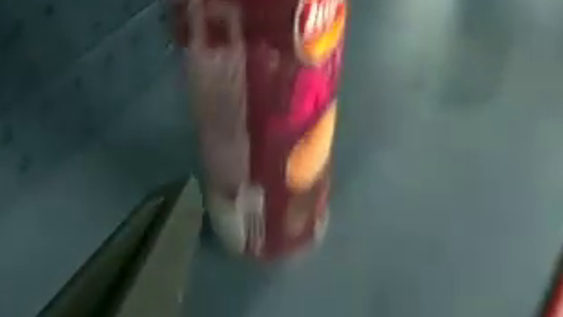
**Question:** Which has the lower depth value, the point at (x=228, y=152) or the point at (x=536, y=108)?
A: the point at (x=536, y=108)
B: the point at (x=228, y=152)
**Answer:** B: the point at (x=228, y=152)

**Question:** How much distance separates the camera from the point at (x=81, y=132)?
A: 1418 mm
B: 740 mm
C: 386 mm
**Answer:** C: 386 mm

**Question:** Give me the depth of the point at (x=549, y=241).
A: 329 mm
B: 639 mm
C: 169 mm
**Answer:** A: 329 mm

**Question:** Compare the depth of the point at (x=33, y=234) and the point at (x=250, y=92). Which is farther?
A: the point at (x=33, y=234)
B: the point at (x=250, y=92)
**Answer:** A: the point at (x=33, y=234)

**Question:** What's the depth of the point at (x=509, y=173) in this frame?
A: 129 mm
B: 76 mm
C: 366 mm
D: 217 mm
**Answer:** C: 366 mm

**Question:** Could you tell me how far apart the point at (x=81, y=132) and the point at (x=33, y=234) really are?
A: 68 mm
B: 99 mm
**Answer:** A: 68 mm

